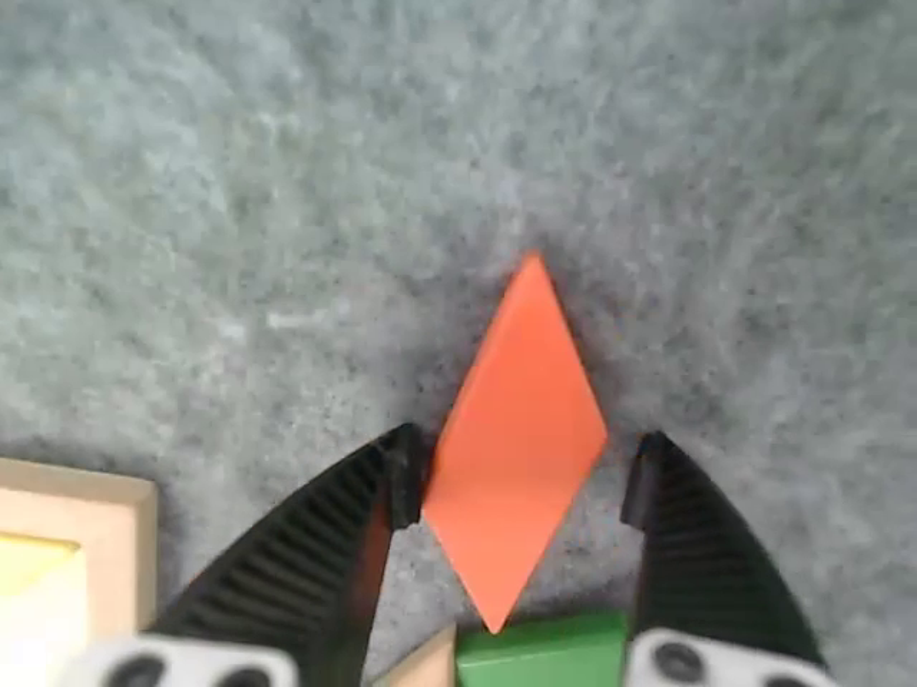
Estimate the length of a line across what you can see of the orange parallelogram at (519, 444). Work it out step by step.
Physical size ≈ 2.6 cm
Edges: (449, 411), (588, 476)
Apparent size = √((588 - 449)² + (476 - 411)²) = 153 px
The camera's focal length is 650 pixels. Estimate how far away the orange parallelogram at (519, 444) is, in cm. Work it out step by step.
Depth = focal length × physical size / apparent size = 650 × 2.6 / 153 = 11.0 cm
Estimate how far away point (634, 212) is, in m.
0.100
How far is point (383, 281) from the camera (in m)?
0.106
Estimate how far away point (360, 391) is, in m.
0.113
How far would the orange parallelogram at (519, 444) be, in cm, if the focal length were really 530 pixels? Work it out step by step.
Depth = focal length × physical size / apparent size = 530 × 2.6 / 153 = 9.0 cm
